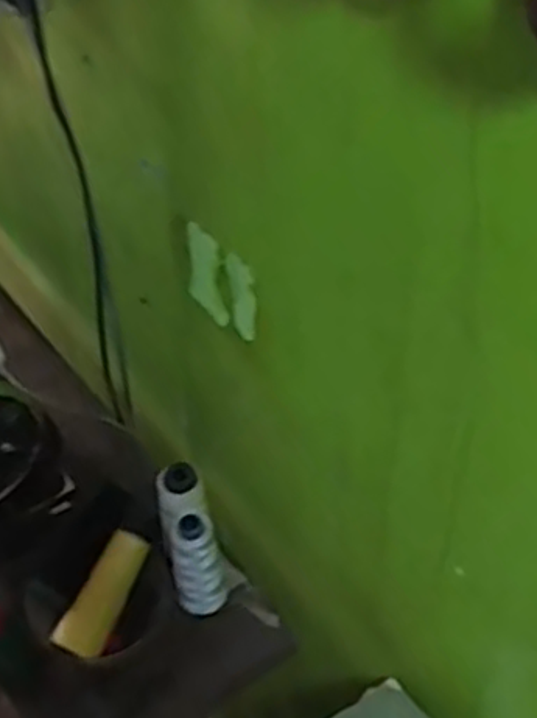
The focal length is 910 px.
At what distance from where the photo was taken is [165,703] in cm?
76.5

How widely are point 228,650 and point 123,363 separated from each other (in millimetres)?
316

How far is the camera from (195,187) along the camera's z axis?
67.5 centimetres

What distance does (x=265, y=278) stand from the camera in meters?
0.661

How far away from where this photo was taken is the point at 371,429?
0.621 metres

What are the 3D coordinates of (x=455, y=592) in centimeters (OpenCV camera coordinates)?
(12.7, 15.9, 61.7)

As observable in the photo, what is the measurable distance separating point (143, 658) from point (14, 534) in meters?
0.186

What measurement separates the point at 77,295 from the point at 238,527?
0.385 m

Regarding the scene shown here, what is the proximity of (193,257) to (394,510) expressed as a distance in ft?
0.821

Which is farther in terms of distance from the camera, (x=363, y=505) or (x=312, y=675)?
(x=312, y=675)

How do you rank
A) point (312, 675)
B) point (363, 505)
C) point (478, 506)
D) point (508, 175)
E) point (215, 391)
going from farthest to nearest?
point (312, 675)
point (215, 391)
point (363, 505)
point (478, 506)
point (508, 175)

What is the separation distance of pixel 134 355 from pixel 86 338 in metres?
0.218

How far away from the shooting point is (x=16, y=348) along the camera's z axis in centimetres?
110.6

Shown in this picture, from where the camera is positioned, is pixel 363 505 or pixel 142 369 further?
pixel 142 369

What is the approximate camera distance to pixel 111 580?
76.5 cm

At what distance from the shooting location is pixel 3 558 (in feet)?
2.833

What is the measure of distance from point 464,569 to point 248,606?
29.1cm

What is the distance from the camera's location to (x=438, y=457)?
563 millimetres

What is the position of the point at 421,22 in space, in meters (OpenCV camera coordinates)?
(0.066, -0.145, 0.399)

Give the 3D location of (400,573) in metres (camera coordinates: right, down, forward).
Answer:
(0.099, 0.162, 0.684)

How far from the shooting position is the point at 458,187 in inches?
17.50

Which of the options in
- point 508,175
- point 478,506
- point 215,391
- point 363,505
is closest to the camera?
point 508,175

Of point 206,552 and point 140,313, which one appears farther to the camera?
point 140,313
